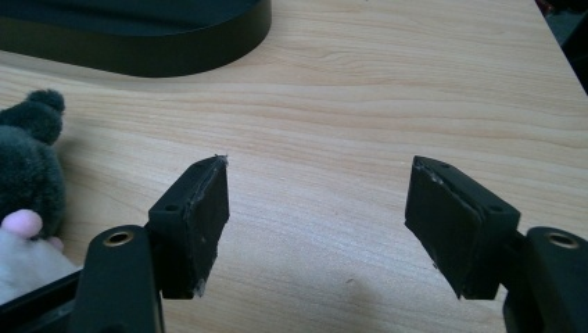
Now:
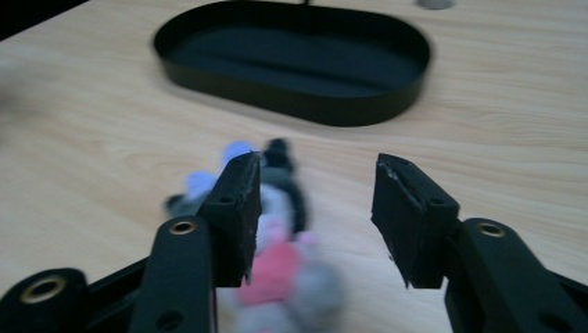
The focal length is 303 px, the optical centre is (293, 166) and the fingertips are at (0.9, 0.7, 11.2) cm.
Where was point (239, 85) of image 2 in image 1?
[15, 28]
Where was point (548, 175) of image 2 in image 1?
[383, 113]
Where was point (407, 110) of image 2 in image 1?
[242, 53]
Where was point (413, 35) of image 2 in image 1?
out of view
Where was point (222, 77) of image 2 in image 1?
out of view
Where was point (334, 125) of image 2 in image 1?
[152, 76]
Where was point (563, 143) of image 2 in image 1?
[402, 79]
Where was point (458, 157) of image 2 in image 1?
[292, 101]
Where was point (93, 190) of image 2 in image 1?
out of view
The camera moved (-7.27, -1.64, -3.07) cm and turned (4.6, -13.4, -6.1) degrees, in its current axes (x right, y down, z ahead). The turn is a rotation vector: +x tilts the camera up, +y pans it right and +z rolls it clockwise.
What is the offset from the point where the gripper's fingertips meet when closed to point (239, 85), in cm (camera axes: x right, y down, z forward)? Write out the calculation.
In image 1: (15, 28)
Lens distortion: small
With the camera's turn undone = (15, 28) rotated by (-4.6, 13.4, 6.1) degrees = (141, 54)
Shift in x = 141 - 239 = -98 px
Pixels from centre = 141 - 293 = -152 px
Depth = (focal length × move right - pixels from centre × move ahead) / shift = (303 × (-7.27) - (-152) × (-3.07)) / (-98) = (-2202.81 - 466.64) / (-98) = -2669.45 / (-98) = 27.2 cm
Right of the camera = (x - centre x) × depth / focal length = (239 - 293) × 27.2 / 303 = -4.8 cm
Down from the camera = (y - centre y) × depth / focal length = (85 - 166) × 27.2 / 303 = -7.3 cm
From the fingertips = (right, down, depth) - fingertips = (-4.8, -7.3, 27.2) - (0.9, 0.7, 11.2) = (-5.7, -8.0, 16.0) cm
Would the fingertips close on that exact spot? no
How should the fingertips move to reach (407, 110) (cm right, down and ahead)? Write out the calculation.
In image 1: (242, 53)
Lens distortion: small
With the camera's turn undone = (242, 53) rotated by (-4.6, 13.4, 6.1) degrees = (324, 80)
Shift in x = 324 - 407 = -83 px
Pixels from centre = 324 - 293 = 31 px
Depth = (focal length × move right - pixels from centre × move ahead) / shift = (303 × (-7.27) - 31 × (-3.07)) / (-83) = (-2202.81 - (-95.17)) / (-83) = -2107.64 / (-83) = 25.4 cm
Right of the camera = (x - centre x) × depth / focal length = (407 - 293) × 25.4 / 303 = 9.6 cm
Down from the camera = (y - centre y) × depth / focal length = (110 - 166) × 25.4 / 303 = -4.7 cm
From the fingertips = (right, down, depth) - fingertips = (9.6, -4.7, 25.4) - (0.9, 0.7, 11.2) = (8.7, -5.4, 14.2) cm
Would the fingertips close on that exact spot? no
